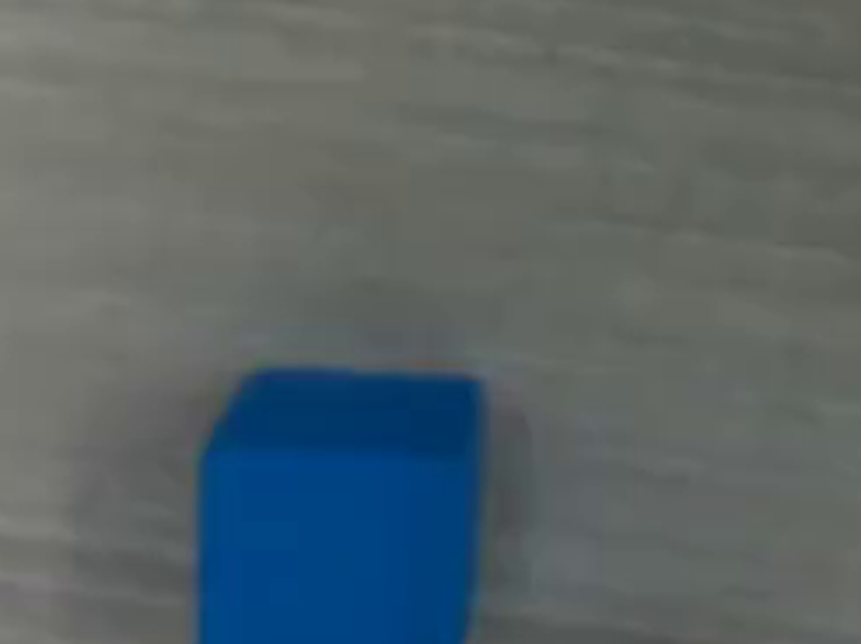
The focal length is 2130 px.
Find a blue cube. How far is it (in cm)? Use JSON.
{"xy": [341, 481], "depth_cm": 20.2}
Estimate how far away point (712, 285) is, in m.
0.22
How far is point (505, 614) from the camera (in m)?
0.23
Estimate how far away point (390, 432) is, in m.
0.21
